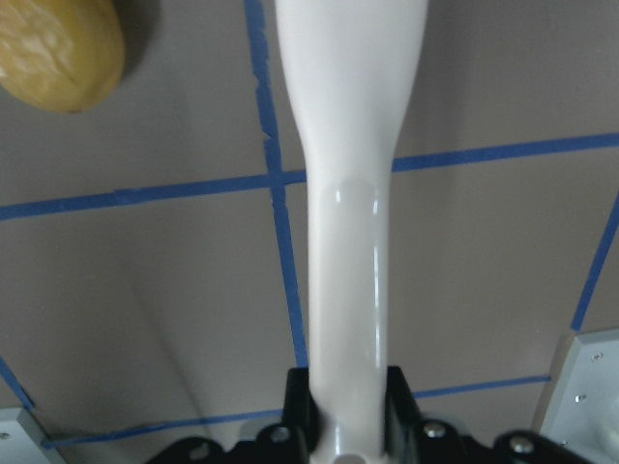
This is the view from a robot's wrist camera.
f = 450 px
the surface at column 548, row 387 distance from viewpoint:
0.436 metres.
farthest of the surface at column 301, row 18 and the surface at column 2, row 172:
The surface at column 2, row 172.
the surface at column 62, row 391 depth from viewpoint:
0.379 metres.
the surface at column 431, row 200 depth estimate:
0.307 metres.
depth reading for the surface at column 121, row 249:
0.305 metres.
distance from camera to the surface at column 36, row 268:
0.307 metres.
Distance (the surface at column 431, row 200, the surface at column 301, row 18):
0.204 metres.
